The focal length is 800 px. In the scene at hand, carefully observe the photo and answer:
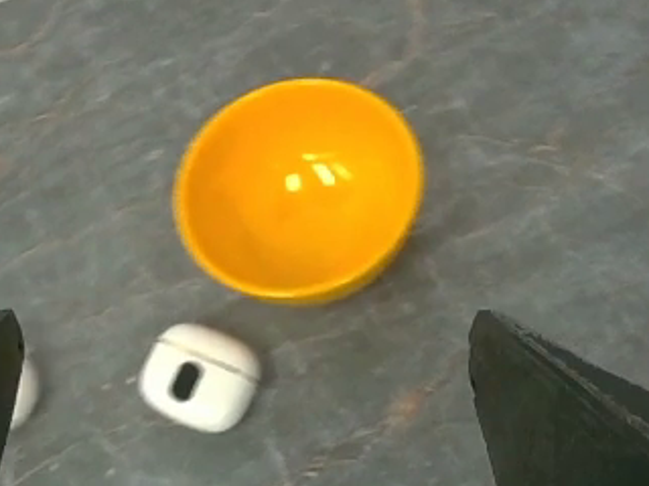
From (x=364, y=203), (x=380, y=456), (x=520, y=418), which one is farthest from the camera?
(x=364, y=203)

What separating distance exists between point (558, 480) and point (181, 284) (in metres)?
0.32

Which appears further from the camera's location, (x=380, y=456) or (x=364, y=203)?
(x=364, y=203)

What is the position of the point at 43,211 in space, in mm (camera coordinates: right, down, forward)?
(-162, -18, 445)

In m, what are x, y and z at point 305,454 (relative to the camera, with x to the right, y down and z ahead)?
(-0.009, 0.096, 0.362)

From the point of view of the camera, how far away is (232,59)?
46.8cm

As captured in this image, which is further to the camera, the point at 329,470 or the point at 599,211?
the point at 599,211

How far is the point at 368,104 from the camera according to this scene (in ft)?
1.20

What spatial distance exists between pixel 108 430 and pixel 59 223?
12.6 cm

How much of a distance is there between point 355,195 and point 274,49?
131mm

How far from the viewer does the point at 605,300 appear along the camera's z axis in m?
0.37

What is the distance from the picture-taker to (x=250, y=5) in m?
0.48

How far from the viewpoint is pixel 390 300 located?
0.39 m

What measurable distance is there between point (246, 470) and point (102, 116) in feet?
0.76

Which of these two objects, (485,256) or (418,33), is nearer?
(485,256)

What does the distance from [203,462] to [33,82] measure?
271mm

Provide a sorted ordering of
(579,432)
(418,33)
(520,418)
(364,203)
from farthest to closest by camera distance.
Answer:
(418,33)
(364,203)
(520,418)
(579,432)

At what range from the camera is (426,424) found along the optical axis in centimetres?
35.9

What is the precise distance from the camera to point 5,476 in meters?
0.38

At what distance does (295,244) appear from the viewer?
0.40m

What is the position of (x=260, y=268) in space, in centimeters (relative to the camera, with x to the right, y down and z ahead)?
(-3.1, 1.2, 37.3)

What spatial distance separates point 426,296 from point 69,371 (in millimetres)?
184

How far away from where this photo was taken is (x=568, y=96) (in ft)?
1.37
